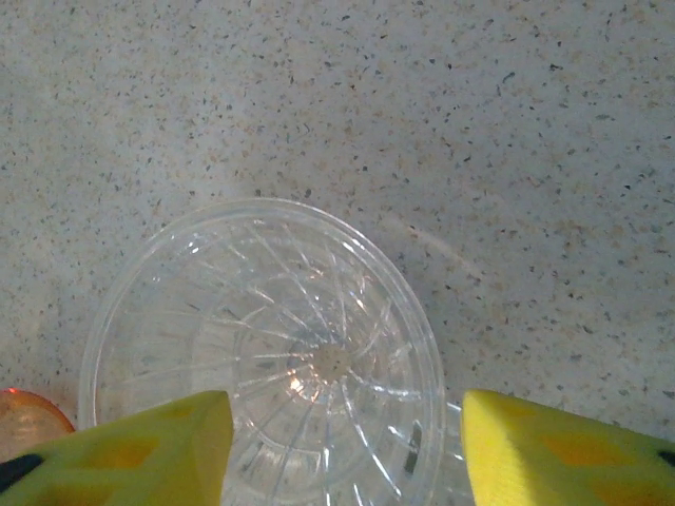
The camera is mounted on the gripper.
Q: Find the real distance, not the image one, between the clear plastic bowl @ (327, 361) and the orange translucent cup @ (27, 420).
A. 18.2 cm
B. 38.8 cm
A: A
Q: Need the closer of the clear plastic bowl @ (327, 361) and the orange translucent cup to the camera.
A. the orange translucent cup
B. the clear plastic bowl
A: B
